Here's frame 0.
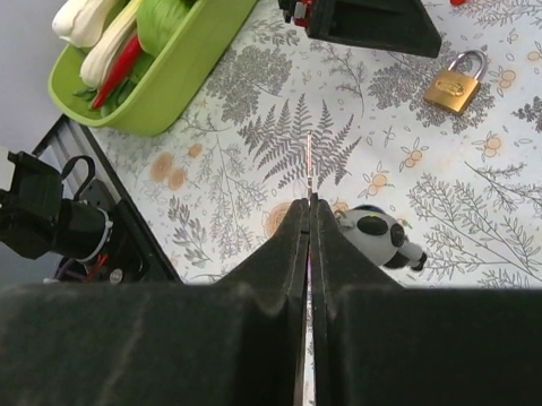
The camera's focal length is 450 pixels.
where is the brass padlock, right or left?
right
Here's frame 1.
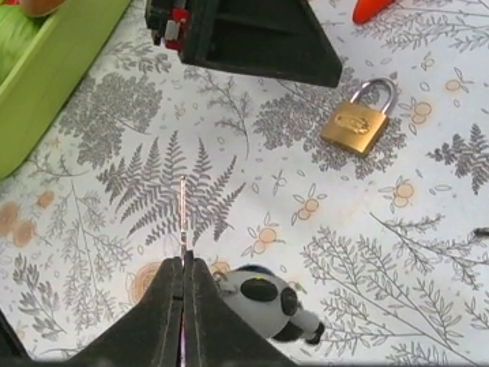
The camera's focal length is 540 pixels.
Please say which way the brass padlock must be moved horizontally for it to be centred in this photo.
left
